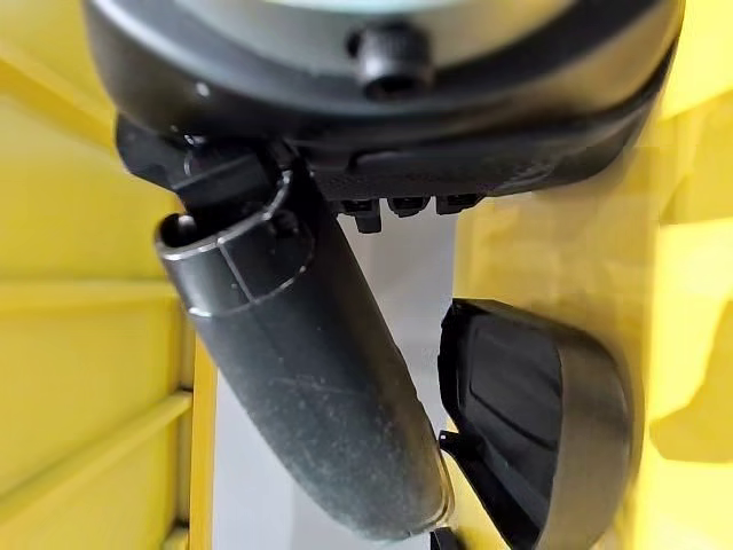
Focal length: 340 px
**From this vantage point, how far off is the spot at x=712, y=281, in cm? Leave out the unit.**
13.3

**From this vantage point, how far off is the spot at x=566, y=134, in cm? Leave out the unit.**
7.4

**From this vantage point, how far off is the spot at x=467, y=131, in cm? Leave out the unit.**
6.9

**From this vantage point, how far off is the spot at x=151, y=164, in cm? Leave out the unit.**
5.9

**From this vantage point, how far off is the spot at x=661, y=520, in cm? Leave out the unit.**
15.1

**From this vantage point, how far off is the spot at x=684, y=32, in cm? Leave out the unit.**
14.1

